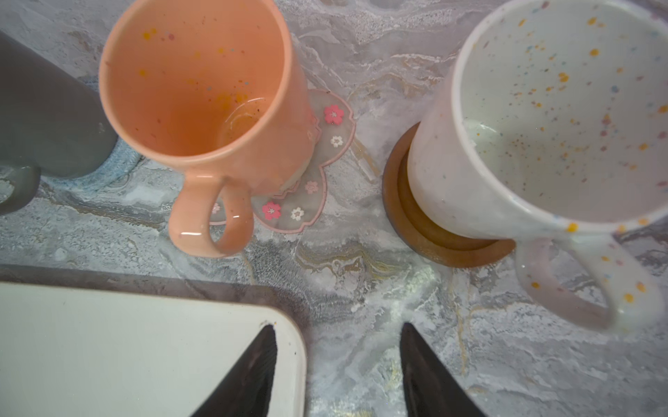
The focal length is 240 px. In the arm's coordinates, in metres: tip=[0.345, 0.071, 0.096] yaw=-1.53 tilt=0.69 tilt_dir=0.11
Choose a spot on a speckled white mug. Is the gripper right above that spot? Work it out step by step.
Speckled white mug: pixel (542, 126)
Going straight down, the gripper lands at: (340, 301)
Offset right in the picture ≈ 0.127 m
Offset up in the picture ≈ 0.103 m
Picture right, in the arm's axes = (cos(yaw), sin(yaw)) = (cos(-1.53), sin(-1.53)) = (0.041, -0.999)
Picture up, in the arm's axes = (-sin(yaw), cos(yaw)) = (0.999, 0.041)
Move = offset right × picture right + offset up × picture up = 0.127 × (0.041, -0.999) + 0.103 × (0.999, 0.041) = (0.108, -0.123) m
Goal = tip + move = (0.345, 0.071) + (0.108, -0.123) = (0.453, -0.052) m
Distance to move = √(0.108² + (-0.123)²) = 0.164 m
Lined up (within 0.02 m)? 0.164 ≥ 0.02, so no
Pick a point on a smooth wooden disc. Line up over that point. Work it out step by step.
Smooth wooden disc: pixel (416, 224)
Going straight down, the gripper lands at: (340, 301)
Offset right in the picture ≈ 0.057 m
Offset up in the picture ≈ 0.052 m
Picture right, in the arm's axes = (cos(yaw), sin(yaw)) = (cos(-1.53), sin(-1.53)) = (0.041, -0.999)
Picture up, in the arm's axes = (-sin(yaw), cos(yaw)) = (0.999, 0.041)
Move = offset right × picture right + offset up × picture up = 0.057 × (0.041, -0.999) + 0.052 × (0.999, 0.041) = (0.054, -0.055) m
Goal = tip + move = (0.345, 0.071) + (0.054, -0.055) = (0.399, 0.016) m
Distance to move = √(0.054² + (-0.055)²) = 0.077 m
Lined up before moving (within 0.02 m)? 0.077 ≥ 0.02, so no
